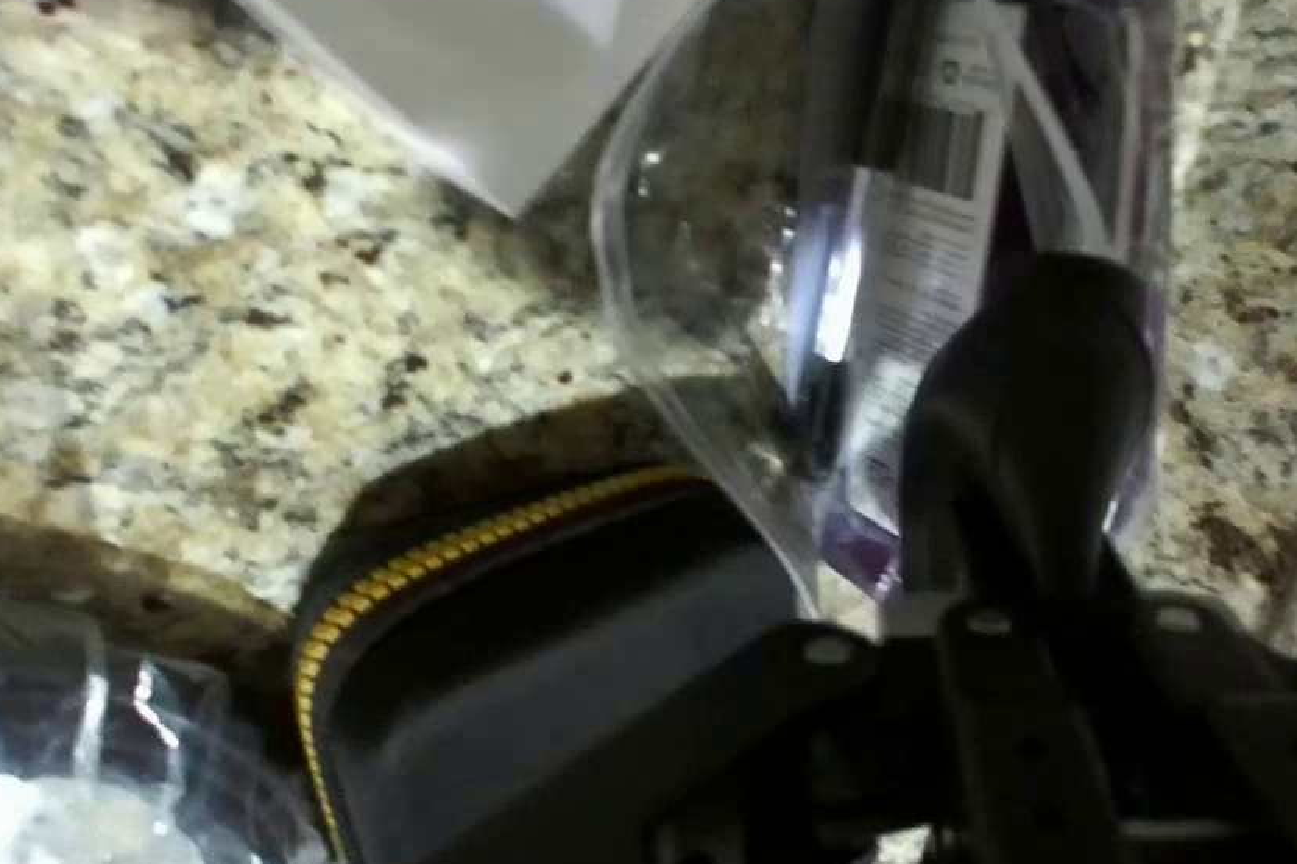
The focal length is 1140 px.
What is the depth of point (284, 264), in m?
0.205
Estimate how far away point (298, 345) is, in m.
0.212
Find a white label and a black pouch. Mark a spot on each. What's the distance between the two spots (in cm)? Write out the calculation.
White label: pixel (947, 109), depth ≈ 24.8 cm
Black pouch: pixel (518, 621), depth ≈ 21.1 cm
Offset in the image plane ≈ 13.5 cm
Depth offset = 24.8 - 21.1 = 3.7 cm
Distance = √(offset in the image plane² + depth offset²) = √(13.5² + 3.7²) = 14.0 cm
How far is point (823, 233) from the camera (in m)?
0.269
